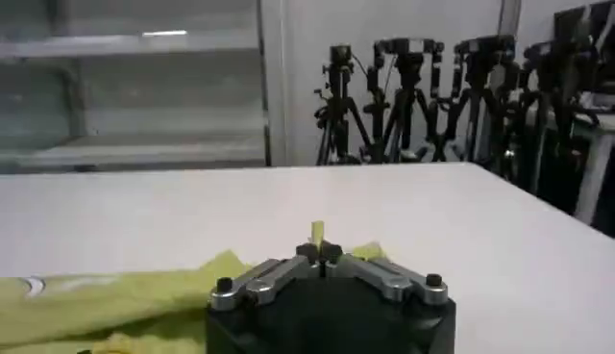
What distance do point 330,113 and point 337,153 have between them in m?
0.156

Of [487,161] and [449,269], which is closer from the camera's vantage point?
[449,269]

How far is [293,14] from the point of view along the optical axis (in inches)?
57.99

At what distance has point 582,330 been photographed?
228 millimetres

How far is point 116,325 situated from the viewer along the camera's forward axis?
236mm

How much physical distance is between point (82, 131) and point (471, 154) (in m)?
1.651

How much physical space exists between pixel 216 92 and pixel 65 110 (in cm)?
65.6

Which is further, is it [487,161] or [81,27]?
[81,27]

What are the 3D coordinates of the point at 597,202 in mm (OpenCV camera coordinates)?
(1041, 70, 1147)

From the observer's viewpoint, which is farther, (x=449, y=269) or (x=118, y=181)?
(x=118, y=181)

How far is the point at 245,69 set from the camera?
1368 millimetres

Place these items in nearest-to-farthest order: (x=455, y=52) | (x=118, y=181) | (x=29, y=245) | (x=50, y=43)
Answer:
(x=29, y=245)
(x=118, y=181)
(x=50, y=43)
(x=455, y=52)

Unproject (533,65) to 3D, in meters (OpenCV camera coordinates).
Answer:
(0.864, -0.454, 1.223)

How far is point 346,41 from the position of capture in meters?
1.515

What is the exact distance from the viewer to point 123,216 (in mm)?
445

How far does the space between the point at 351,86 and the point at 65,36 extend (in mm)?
1270

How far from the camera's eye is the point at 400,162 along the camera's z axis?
127.4 cm

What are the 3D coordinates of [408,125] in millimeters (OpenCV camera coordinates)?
(382, -226, 1248)

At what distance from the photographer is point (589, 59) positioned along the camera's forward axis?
3.324ft

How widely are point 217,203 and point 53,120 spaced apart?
1261 millimetres

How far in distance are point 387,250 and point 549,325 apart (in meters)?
0.147

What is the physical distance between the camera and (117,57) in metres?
1.352

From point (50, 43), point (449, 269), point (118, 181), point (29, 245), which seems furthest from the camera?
point (50, 43)
